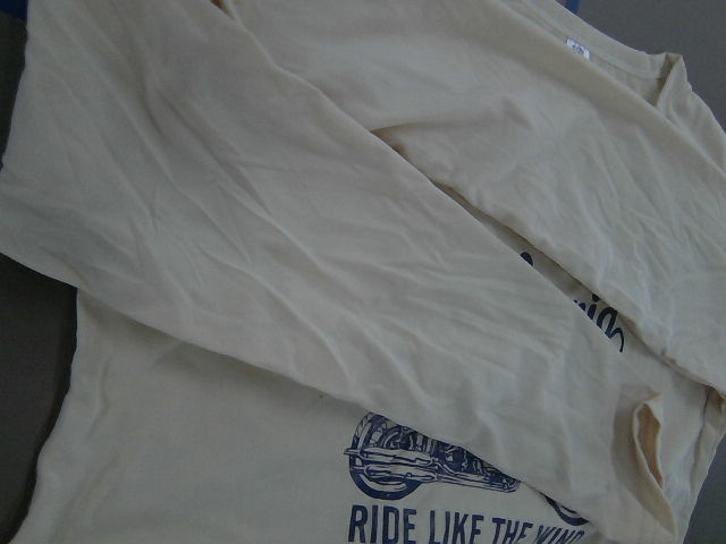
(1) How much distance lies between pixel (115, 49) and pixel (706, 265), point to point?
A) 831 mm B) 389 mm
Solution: B) 389 mm
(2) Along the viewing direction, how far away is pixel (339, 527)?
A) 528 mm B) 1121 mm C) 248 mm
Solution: C) 248 mm
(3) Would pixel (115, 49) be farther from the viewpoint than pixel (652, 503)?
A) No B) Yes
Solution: A) No
